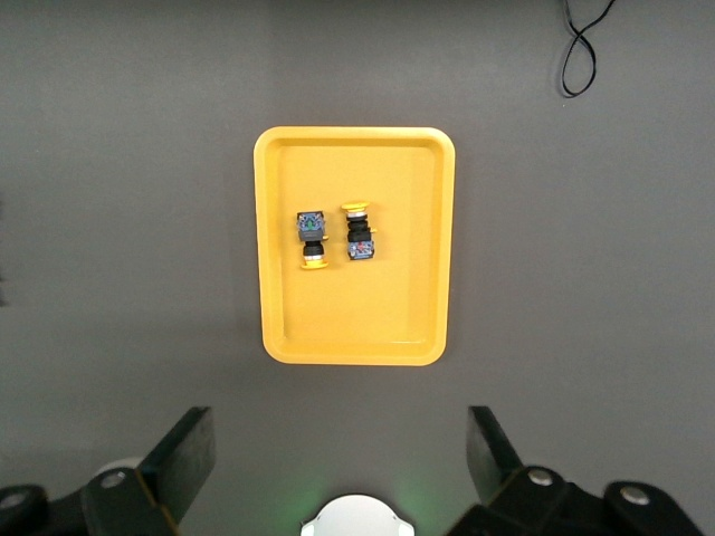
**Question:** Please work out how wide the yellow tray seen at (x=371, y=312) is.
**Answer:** The yellow tray seen at (x=371, y=312) is roughly 263 millimeters across.

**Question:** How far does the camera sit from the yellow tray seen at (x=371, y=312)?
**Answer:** Along the camera's viewing axis, the yellow tray seen at (x=371, y=312) is 644 millimeters out.

